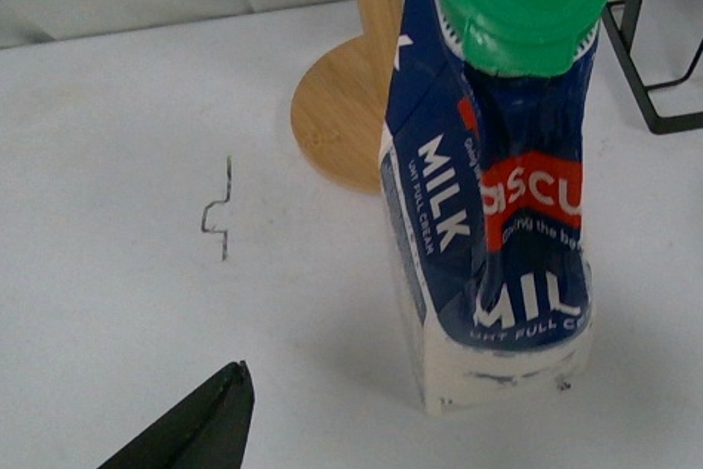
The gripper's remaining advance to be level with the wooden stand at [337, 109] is 10.0 in.
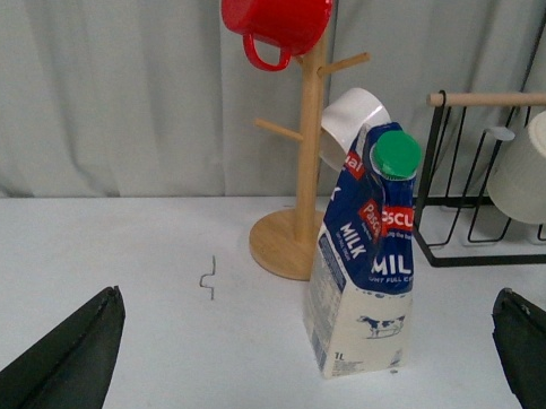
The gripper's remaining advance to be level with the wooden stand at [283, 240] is 13.5 in.
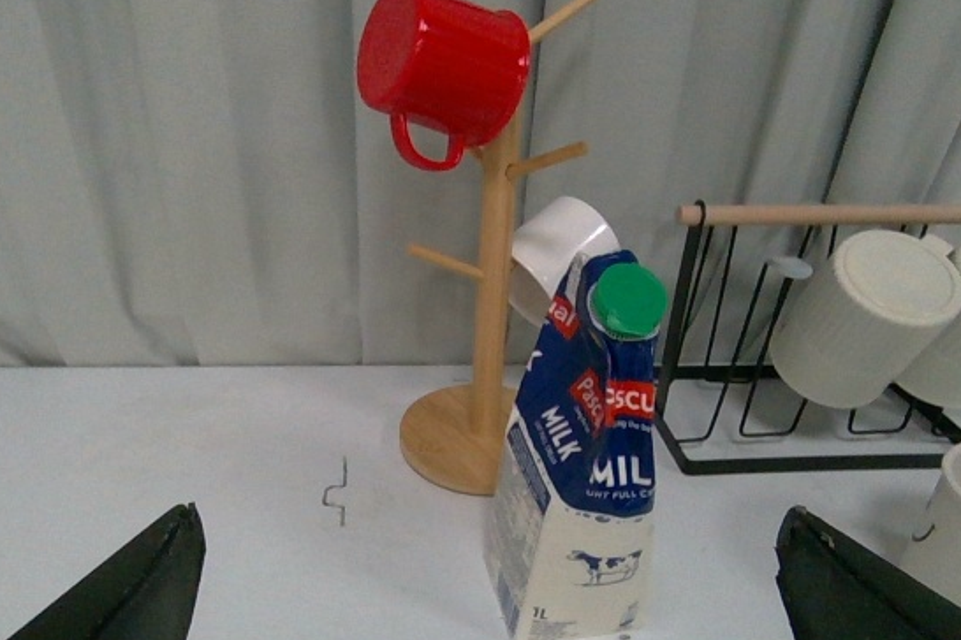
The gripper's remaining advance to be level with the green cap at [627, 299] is 6.9 in.
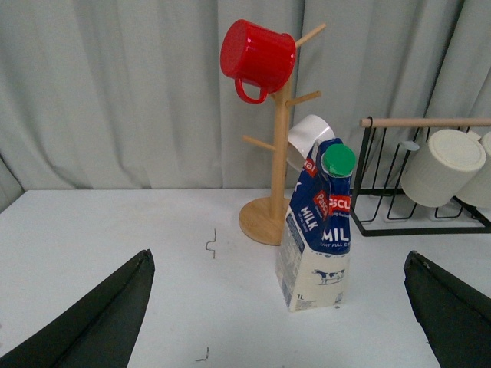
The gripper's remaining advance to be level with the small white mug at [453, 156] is 11.5 in.
